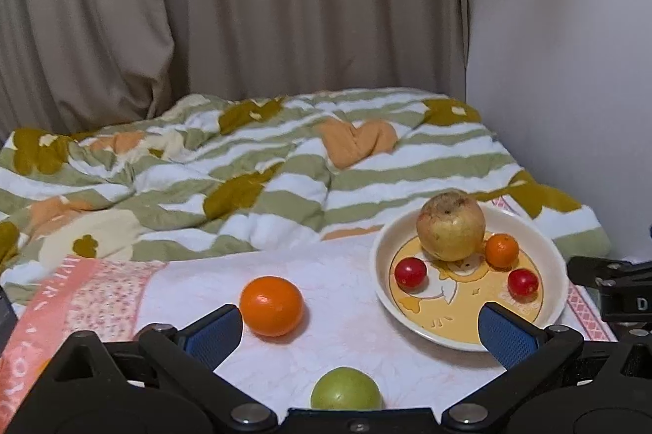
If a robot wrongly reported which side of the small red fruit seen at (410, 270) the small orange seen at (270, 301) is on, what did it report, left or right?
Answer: Right
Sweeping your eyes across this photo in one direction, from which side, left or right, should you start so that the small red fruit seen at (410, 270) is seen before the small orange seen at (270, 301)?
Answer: Right
